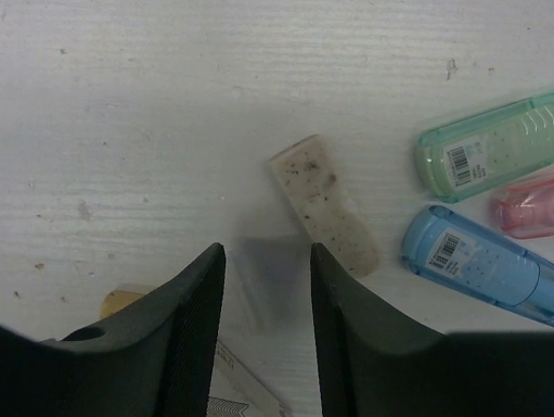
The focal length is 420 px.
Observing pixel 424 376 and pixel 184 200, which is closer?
pixel 424 376

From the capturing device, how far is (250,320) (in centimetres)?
16.9

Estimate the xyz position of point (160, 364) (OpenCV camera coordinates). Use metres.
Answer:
(-0.020, 0.027, 0.074)

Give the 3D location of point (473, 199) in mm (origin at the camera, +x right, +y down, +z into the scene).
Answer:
(74, -3, 157)

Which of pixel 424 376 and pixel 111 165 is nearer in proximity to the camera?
pixel 424 376

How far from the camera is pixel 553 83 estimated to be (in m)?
0.150

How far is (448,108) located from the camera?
0.496 feet

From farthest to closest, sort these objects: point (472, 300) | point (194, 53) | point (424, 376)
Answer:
point (472, 300) → point (194, 53) → point (424, 376)

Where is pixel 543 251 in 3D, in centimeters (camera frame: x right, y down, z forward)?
(10.5, 1.7, 16.2)

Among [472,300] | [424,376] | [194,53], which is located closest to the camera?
[424,376]

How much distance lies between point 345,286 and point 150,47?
0.346 feet

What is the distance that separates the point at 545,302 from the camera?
0.156 metres

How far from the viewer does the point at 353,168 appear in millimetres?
156

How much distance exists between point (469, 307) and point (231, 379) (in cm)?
9.9

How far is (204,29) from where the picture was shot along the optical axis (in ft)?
0.476

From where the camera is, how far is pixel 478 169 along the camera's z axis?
14.3 cm

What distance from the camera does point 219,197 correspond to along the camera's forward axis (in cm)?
15.8

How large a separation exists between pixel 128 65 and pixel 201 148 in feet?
0.123

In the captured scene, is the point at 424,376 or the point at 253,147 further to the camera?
the point at 253,147

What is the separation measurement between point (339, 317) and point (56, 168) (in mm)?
123

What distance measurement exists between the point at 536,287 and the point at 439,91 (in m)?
0.081

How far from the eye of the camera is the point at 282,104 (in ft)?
0.495

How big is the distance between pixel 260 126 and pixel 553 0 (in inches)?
4.39
